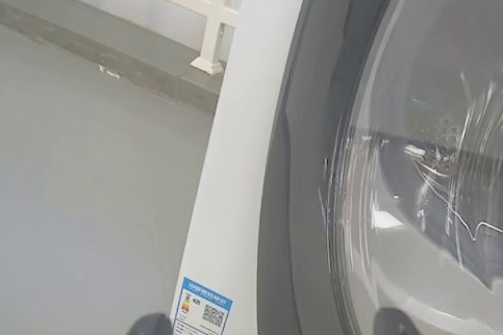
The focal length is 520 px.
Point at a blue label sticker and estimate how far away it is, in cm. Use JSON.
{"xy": [203, 316], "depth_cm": 60.9}
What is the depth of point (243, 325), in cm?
59.4
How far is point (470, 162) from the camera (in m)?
0.471
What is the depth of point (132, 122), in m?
1.117
